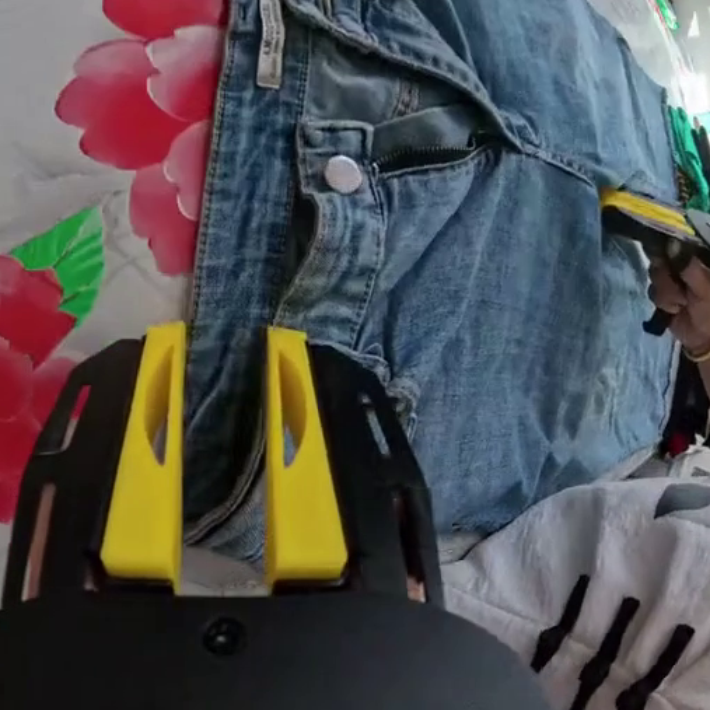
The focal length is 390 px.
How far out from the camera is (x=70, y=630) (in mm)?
38

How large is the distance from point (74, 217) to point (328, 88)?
0.433 ft

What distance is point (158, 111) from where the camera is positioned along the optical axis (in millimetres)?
132

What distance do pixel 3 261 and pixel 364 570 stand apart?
16.3cm

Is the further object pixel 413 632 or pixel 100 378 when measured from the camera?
pixel 100 378

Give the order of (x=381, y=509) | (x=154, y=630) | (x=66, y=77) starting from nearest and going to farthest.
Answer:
(x=154, y=630) < (x=381, y=509) < (x=66, y=77)

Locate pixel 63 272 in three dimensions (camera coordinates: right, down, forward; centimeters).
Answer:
(-11.4, -3.3, 12.4)

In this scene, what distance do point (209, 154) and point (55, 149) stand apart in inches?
2.61

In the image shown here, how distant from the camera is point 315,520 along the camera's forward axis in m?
0.071

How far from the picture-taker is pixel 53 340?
12.7cm

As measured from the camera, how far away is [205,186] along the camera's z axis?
5.80 inches

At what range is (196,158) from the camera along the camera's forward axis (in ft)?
0.476

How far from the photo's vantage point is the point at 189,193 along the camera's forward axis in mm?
147

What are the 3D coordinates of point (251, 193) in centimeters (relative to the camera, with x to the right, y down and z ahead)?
(-4.2, -7.0, 15.8)

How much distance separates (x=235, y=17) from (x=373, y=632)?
21.9cm

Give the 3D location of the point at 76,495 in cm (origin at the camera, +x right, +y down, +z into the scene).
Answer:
(-5.1, 2.8, 5.9)

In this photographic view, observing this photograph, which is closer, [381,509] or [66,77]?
[381,509]

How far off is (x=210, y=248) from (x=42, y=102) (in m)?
0.098

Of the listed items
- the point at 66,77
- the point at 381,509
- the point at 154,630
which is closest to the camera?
the point at 154,630

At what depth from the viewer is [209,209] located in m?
0.150

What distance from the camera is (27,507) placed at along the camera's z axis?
54 mm

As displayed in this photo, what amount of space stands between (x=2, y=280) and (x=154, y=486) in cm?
12.1

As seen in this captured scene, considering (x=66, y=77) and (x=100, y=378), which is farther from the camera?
(x=66, y=77)
